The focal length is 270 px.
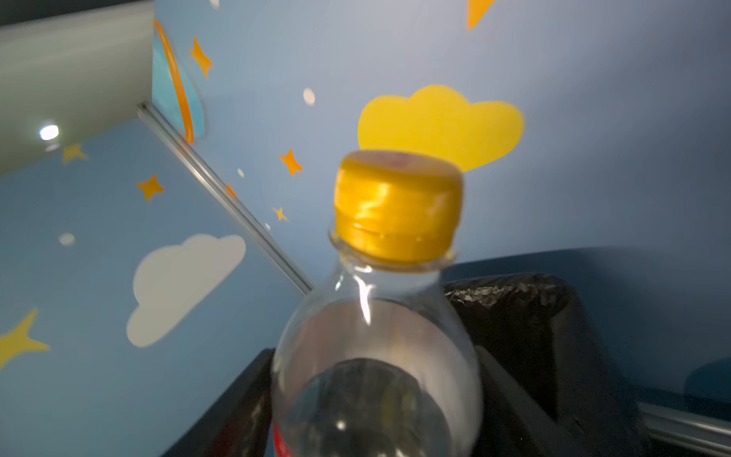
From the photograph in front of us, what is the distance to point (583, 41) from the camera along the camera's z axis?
7.96 inches

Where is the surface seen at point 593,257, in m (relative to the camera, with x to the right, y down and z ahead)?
(0.269, 0.031, 0.314)

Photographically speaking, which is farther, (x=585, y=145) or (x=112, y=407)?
(x=112, y=407)

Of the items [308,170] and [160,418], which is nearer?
[308,170]

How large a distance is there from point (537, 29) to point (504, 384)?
26.2 centimetres

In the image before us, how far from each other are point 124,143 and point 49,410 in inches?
21.37

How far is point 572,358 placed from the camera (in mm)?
223

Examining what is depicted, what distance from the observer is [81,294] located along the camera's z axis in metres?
0.60

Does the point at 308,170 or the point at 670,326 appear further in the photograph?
the point at 308,170

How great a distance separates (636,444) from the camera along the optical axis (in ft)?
0.59

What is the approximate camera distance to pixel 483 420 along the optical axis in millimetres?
88

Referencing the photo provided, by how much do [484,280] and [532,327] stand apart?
6.8 cm

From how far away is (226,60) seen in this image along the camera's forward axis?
1.399ft

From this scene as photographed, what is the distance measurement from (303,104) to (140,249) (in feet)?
1.87

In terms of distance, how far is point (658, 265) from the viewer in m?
0.28

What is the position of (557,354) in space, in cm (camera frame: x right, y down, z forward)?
(16.2, 9.9, 23.1)

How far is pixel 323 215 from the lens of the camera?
0.56 meters
